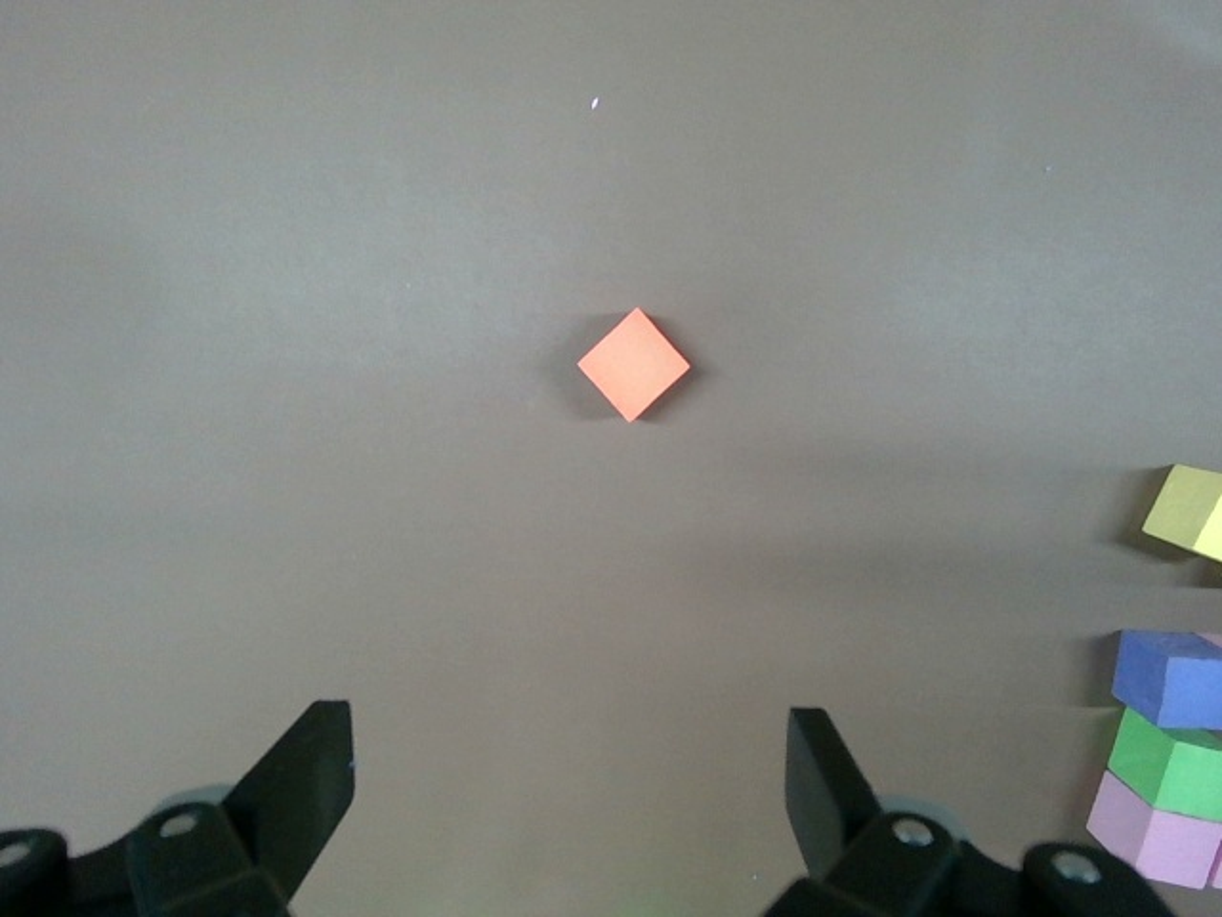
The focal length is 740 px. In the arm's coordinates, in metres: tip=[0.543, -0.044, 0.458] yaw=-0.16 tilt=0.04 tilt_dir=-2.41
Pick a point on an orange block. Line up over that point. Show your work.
Orange block: pixel (634, 363)
Spot straight below the gripper: (617, 476)
Offset right in the picture ≈ 0.015 m
Offset up in the picture ≈ 0.093 m
Picture right, in the arm's axes = (cos(yaw), sin(yaw)) = (cos(-0.16), sin(-0.16)) = (0.987, -0.159)
Picture up, in the arm's axes = (-sin(yaw), cos(yaw)) = (0.159, 0.987)
Move = offset right * picture right + offset up * picture up = 0.015 * (0.987, -0.159) + 0.093 * (0.159, 0.987) = (0.030, 0.089) m
New position = tip + move = (0.543, -0.044) + (0.030, 0.089) = (0.573, 0.045) m
Length of the move = sqrt(0.030^2 + 0.089^2) = 0.094 m
Lined up before moving (within 0.02 m)? 0.094 >= 0.02, so no
